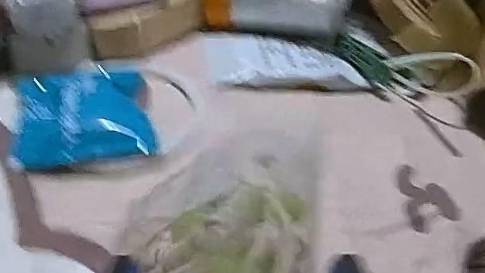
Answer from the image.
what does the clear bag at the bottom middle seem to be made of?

thin see-through plastic

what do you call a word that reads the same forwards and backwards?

it's called a palindrome.

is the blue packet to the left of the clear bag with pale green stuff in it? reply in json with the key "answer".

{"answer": "yes"}

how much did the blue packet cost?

can't tell from the photo

Could you tell me whether the blue packet at pixel (82,122) would fit into a gap 3 cm wide? (Y/N)

N

